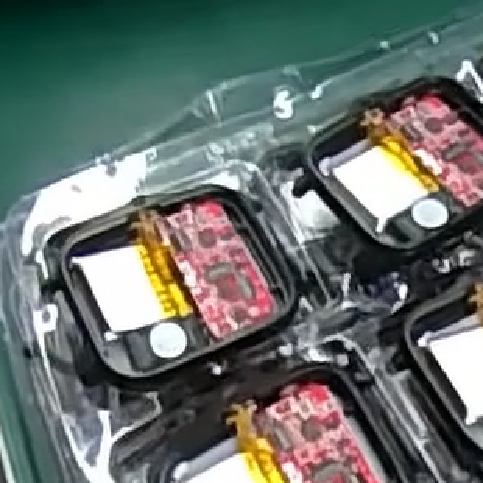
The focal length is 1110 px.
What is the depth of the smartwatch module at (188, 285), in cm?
22.8
